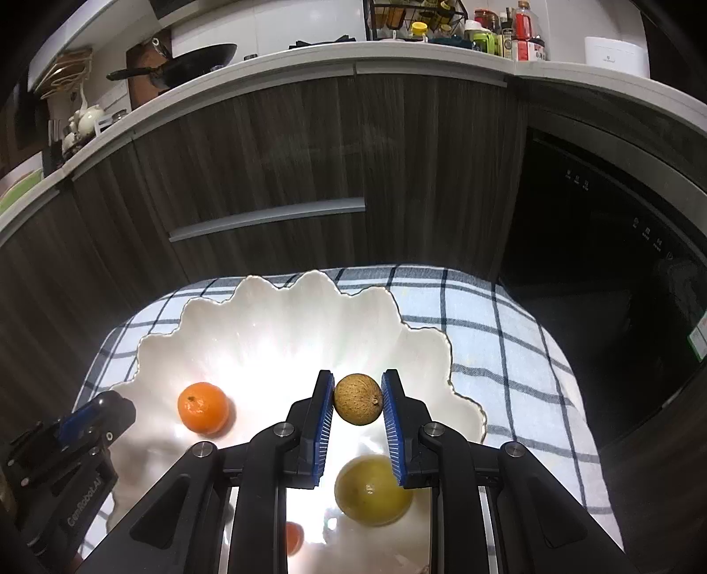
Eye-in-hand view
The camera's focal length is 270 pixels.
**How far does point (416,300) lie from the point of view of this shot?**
Somewhere near 11.5 inches.

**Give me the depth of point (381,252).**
It's about 29.5 inches away.

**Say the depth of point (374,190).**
It's about 24.4 inches away.

